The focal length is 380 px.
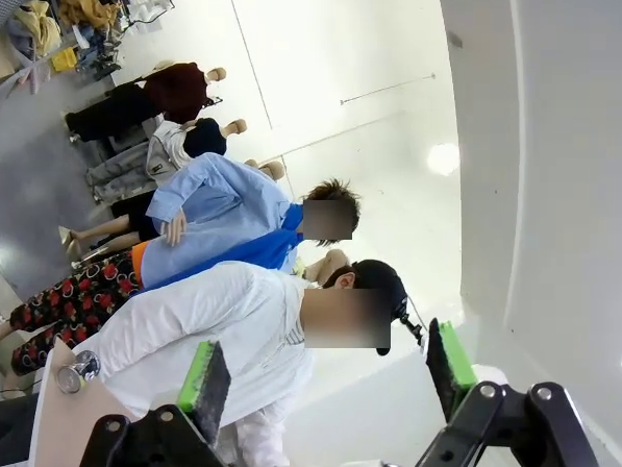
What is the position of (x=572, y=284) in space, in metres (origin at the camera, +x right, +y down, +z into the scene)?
(1.361, 0.257, 1.626)

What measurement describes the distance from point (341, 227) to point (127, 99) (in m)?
2.577

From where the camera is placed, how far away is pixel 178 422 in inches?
3.65

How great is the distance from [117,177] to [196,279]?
298.0cm

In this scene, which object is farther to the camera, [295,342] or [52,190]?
[52,190]

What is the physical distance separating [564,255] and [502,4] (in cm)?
123.8

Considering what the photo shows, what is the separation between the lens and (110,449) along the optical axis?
0.078m

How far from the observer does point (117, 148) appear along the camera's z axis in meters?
3.705

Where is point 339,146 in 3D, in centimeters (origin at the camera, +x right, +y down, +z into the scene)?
(38.4, -118.5, 504.9)

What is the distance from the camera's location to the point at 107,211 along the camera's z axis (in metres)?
3.290

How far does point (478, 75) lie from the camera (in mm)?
1617

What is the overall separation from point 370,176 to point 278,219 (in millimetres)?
4216

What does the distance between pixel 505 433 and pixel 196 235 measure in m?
1.217

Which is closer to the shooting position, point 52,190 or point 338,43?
point 52,190

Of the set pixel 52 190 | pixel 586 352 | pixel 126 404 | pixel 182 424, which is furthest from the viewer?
pixel 52 190

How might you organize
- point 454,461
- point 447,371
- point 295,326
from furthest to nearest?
point 295,326, point 447,371, point 454,461

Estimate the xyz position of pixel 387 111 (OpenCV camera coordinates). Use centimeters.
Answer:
(104.2, -167.6, 492.7)

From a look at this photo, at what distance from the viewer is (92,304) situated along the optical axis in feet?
3.759

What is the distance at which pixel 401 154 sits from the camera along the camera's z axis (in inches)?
208.81

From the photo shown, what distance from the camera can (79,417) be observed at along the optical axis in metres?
0.534

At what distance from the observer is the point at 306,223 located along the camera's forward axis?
4.492 feet

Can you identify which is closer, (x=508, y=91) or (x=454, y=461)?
(x=454, y=461)

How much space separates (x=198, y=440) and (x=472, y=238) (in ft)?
8.086
